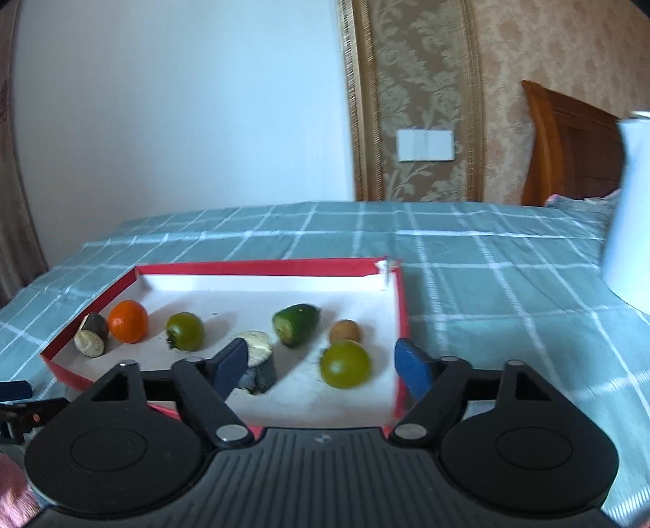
the green cut fruit at pixel (295, 325) - width: 38 mm
distance from camera to the small brown fruit: 221 mm
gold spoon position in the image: gold spoon not found
red box in frame: true
